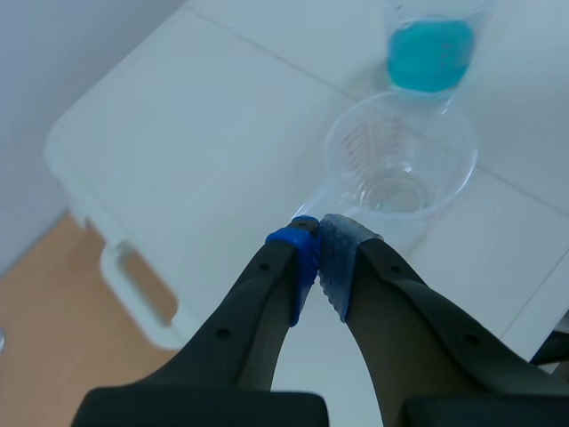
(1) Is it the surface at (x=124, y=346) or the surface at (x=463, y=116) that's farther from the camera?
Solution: The surface at (x=124, y=346).
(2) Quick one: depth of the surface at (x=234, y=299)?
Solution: Its depth is about 81 millimetres.
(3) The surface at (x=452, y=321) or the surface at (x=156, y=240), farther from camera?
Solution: Probably the surface at (x=156, y=240).
